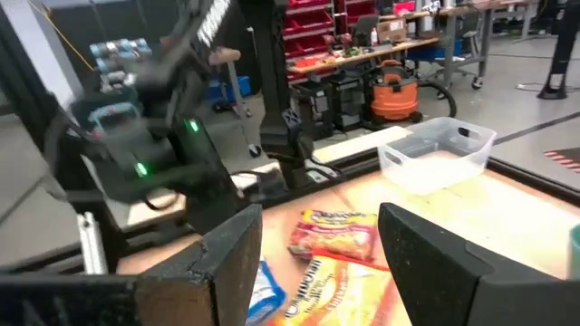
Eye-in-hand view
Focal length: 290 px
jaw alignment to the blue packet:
Left 4 cm / down 23 cm.
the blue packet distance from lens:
37 cm.
